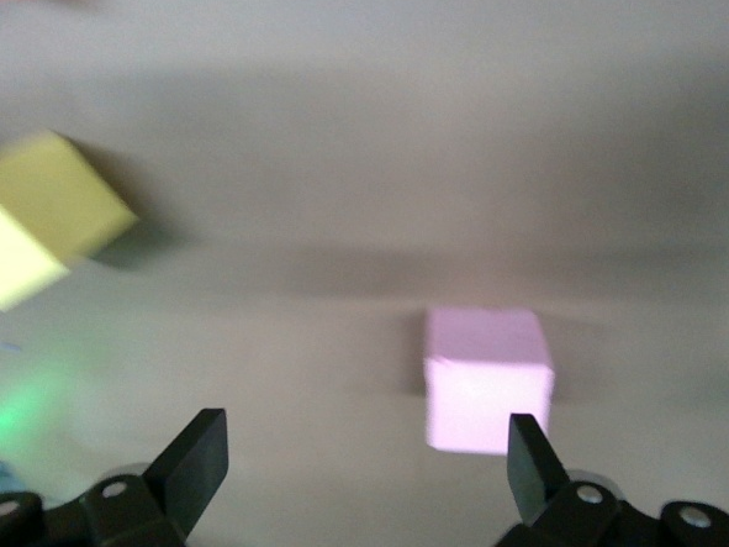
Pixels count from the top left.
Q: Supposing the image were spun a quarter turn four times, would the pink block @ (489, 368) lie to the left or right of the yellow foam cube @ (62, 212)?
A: Right
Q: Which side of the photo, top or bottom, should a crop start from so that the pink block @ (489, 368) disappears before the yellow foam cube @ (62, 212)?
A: Bottom
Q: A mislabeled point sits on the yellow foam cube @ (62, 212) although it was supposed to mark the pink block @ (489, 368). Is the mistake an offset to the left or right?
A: Left
